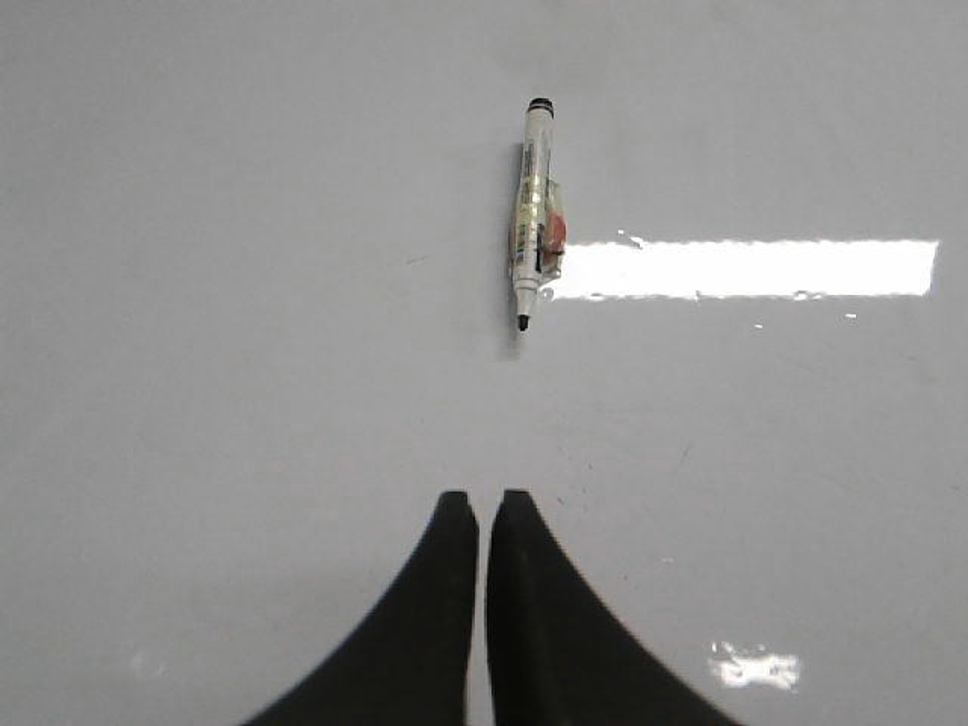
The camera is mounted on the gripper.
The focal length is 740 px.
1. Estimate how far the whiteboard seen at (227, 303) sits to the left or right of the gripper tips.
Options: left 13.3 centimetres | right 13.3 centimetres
left 13.3 centimetres
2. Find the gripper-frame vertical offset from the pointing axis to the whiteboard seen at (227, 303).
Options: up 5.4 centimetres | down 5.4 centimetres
down 5.4 centimetres
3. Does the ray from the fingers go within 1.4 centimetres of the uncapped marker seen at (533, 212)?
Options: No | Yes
No
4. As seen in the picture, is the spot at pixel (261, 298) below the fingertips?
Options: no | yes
no
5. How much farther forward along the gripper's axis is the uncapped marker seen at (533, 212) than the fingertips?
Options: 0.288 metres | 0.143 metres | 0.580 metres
0.288 metres
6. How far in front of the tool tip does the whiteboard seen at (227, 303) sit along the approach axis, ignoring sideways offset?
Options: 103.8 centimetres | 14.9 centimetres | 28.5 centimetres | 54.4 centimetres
28.5 centimetres
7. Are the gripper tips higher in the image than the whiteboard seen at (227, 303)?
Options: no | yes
no
